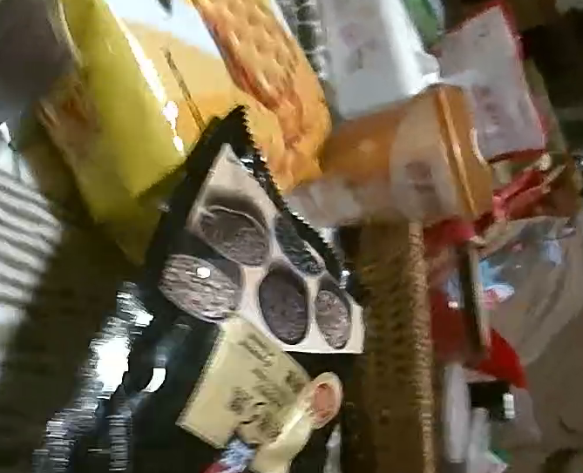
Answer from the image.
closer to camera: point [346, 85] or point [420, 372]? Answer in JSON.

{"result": "point [420, 372]"}

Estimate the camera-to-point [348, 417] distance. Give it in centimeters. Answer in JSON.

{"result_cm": 38.8}

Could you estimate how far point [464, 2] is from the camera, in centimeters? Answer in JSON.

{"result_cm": 180.5}

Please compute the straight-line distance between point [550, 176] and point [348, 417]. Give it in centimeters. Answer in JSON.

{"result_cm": 29.2}

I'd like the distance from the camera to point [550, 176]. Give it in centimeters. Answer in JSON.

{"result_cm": 46.5}

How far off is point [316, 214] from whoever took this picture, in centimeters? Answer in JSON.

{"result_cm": 33.2}

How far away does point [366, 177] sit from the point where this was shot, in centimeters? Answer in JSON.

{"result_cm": 30.5}

